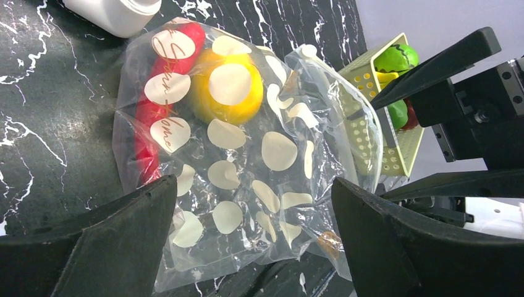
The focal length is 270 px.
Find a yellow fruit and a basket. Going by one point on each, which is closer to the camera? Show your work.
Yellow fruit: pixel (226, 91), depth ≈ 17.8 cm
Basket: pixel (401, 160), depth ≈ 43.1 cm
Compare the depths: 17.8 < 43.1
Closer: yellow fruit
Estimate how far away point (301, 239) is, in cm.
23.8
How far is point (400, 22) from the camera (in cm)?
62.5
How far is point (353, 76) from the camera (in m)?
0.421
